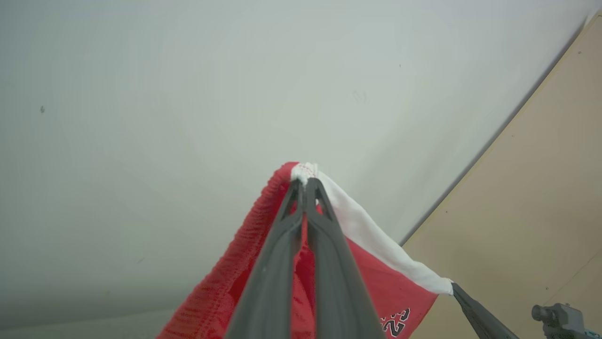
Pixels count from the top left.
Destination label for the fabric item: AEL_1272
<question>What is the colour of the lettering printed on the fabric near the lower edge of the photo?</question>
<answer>The lettering is black.</answer>
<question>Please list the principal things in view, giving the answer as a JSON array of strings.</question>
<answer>["red and white fabric", "grey gripper fingers", "pale surface", "beige panel", "dark mechanical part at the lower right"]</answer>
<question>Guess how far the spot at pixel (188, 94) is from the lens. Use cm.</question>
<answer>34.9 centimetres.</answer>
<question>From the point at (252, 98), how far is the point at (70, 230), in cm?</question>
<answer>37.5 centimetres.</answer>
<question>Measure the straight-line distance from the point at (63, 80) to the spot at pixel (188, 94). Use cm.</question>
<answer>14.8 centimetres.</answer>
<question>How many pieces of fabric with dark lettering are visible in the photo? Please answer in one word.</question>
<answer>One</answer>
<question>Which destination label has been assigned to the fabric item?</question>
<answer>The destination label assigned to the fabric item is AEL_1272.</answer>
